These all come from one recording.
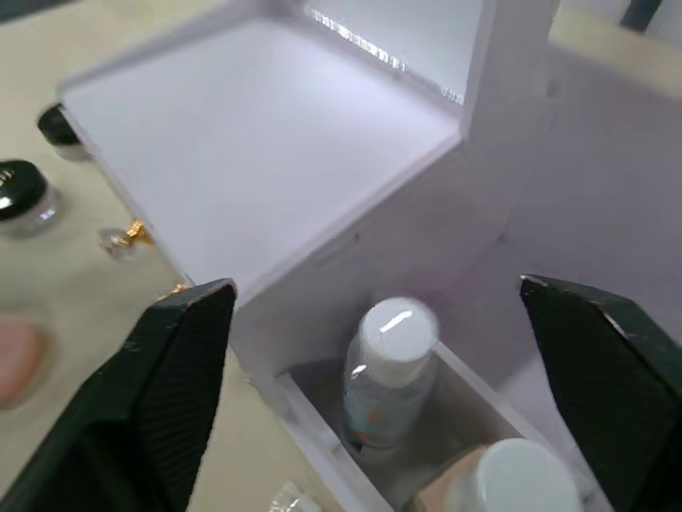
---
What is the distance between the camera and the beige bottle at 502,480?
10.6 centimeters.
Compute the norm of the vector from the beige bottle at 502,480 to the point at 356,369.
6.1 centimeters.
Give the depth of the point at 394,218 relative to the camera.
15.6 centimeters.
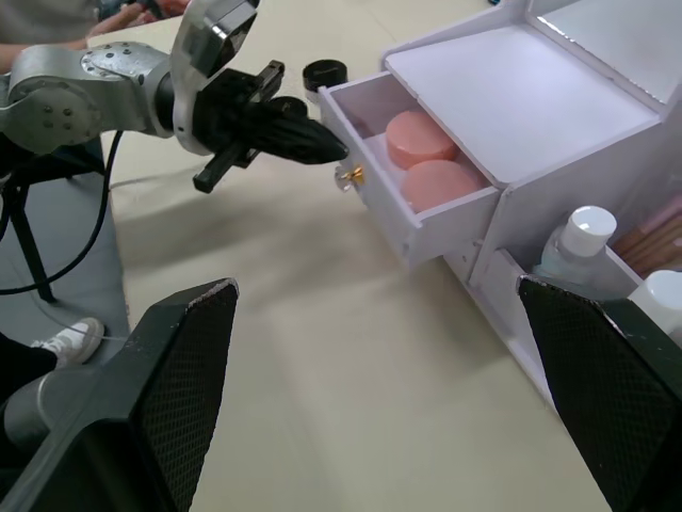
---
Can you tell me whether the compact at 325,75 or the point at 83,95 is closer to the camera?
The point at 83,95.
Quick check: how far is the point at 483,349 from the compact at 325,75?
33.9 centimeters.
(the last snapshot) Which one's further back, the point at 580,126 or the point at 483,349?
The point at 483,349.
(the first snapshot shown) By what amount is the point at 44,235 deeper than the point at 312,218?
15.5 centimeters.
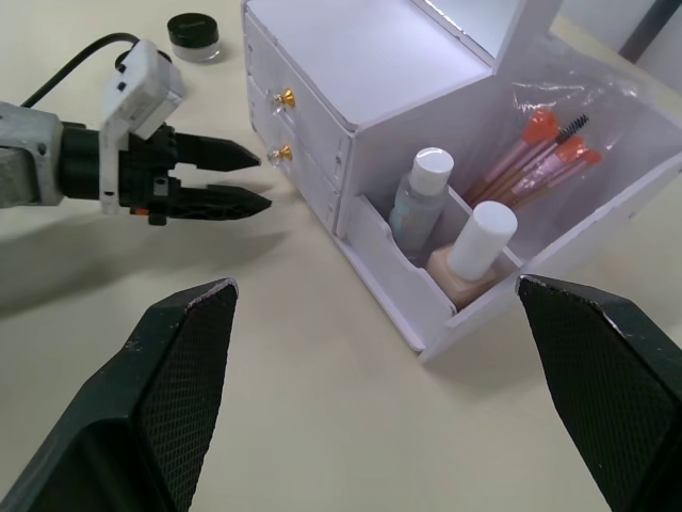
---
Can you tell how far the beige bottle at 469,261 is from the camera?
23.8 centimeters.
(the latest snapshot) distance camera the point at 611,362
6.9 centimeters.
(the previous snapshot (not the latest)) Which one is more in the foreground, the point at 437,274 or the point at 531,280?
The point at 531,280.
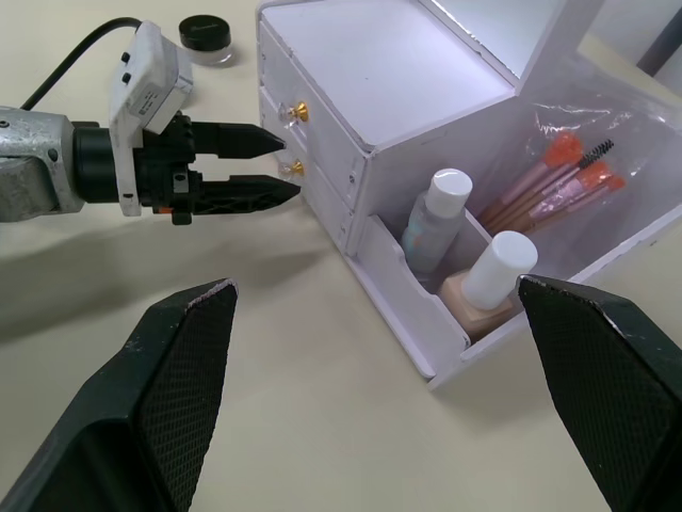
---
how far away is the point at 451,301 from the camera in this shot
25.5 centimeters.
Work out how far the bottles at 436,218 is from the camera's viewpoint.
24.7 centimeters.
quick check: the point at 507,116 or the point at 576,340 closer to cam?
The point at 576,340.
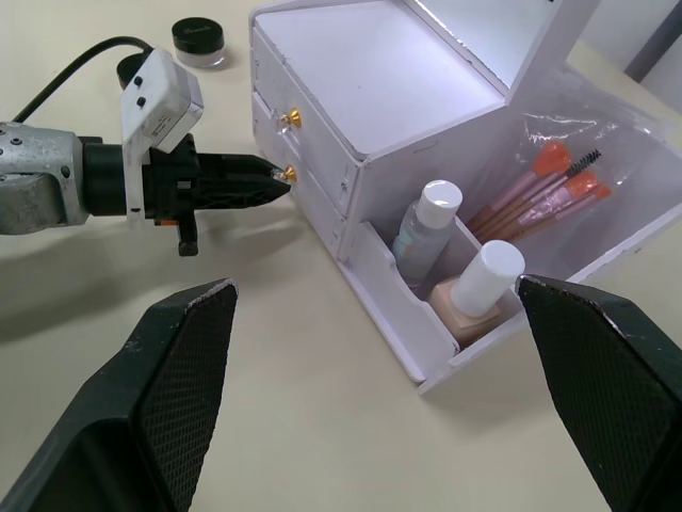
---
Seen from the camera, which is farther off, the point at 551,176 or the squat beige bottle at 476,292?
The point at 551,176.
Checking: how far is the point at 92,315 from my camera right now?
28.1 centimeters.
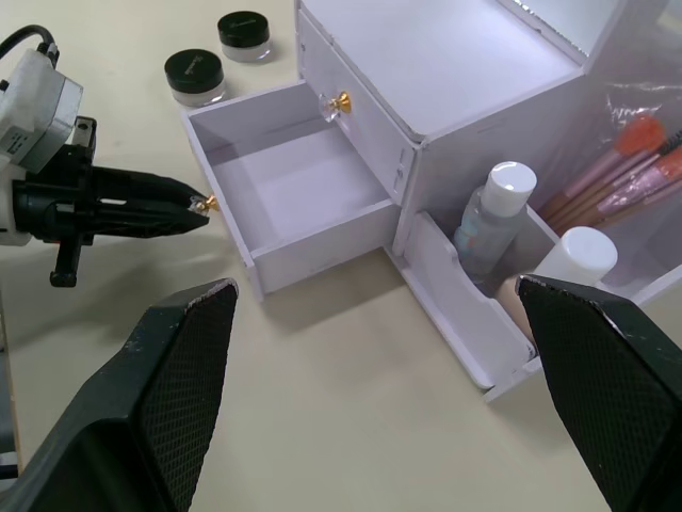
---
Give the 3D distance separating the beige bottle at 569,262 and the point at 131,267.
27.5 centimeters.
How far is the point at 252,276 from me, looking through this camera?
25.6 centimeters.
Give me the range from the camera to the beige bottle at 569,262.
18.7 centimeters.
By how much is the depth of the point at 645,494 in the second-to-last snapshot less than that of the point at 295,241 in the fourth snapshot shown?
27.4 centimeters.
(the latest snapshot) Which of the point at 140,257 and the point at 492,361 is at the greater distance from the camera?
The point at 140,257.
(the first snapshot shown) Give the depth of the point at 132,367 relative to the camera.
6.1 centimeters.
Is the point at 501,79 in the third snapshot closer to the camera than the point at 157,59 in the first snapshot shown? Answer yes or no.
No.
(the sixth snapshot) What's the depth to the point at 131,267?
29.6 centimeters.
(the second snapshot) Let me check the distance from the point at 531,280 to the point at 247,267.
28.4 centimeters.
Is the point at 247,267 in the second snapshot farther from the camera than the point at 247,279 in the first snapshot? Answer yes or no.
Yes.
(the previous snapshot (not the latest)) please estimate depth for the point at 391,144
24.5 centimeters.
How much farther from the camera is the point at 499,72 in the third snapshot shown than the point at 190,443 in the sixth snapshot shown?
20.2 centimeters.
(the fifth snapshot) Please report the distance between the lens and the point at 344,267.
32.0 centimeters.
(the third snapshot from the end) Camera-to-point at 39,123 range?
22.5 centimeters.
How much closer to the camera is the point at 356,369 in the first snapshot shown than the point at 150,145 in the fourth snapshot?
8.6 centimeters.
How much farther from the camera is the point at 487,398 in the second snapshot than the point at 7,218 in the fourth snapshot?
5.3 centimeters.
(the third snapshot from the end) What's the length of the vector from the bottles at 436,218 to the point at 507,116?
9.5 centimeters.
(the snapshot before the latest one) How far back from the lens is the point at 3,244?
29.6 centimeters.
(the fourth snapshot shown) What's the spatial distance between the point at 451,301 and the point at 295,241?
13.7 centimeters.
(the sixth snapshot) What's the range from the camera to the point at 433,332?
28.8 centimeters.
